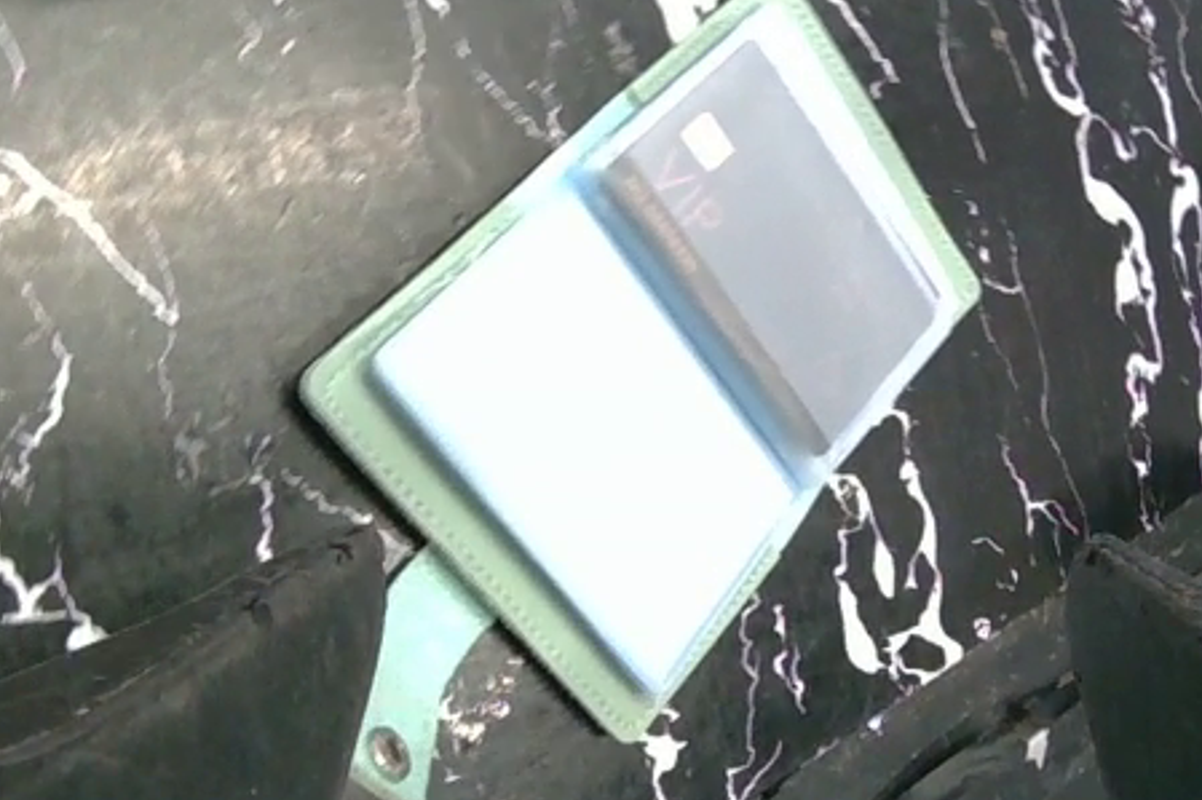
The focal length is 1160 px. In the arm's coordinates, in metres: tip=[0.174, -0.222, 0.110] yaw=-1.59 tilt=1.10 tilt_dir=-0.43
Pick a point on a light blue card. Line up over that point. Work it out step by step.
Light blue card: at (547, 453)
Spot straight below the gripper: (433, 543)
Gap right in the image: about 0.023 m
Gap up in the image: about 0.017 m
Image right, in the arm's axes = (cos(yaw), sin(yaw)) = (cos(-1.59), sin(-1.59)) = (-0.019, -1.000)
Image up, in the arm's axes = (-sin(yaw), cos(yaw)) = (1.000, -0.019)
Move = gap right * image right + gap up * image up = 0.023 * (-0.019, -1.000) + 0.017 * (1.000, -0.019) = (0.017, -0.023) m
Target = tip + move = (0.174, -0.222) + (0.017, -0.023) = (0.191, -0.245) m
Distance to move = sqrt(0.017^2 + (-0.023)^2) = 0.029 m
Lined up before the move (within 0.02 m)? 0.029 >= 0.02, so no
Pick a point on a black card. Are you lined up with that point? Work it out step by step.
Black card: at (780, 236)
Spot straight below the gripper: (433, 543)
Gap right in the image: about 0.080 m
Gap up in the image: about 0.071 m
Image right, in the arm's axes = (cos(yaw), sin(yaw)) = (cos(-1.59), sin(-1.59)) = (-0.019, -1.000)
Image up, in the arm's axes = (-sin(yaw), cos(yaw)) = (1.000, -0.019)
Move = gap right * image right + gap up * image up = 0.080 * (-0.019, -1.000) + 0.071 * (1.000, -0.019) = (0.069, -0.081) m
Target = tip + move = (0.174, -0.222) + (0.069, -0.081) = (0.243, -0.303) m
Distance to move = sqrt(0.069^2 + (-0.081)^2) = 0.106 m
Lined up (within 0.02 m)? 0.106 >= 0.02, so no
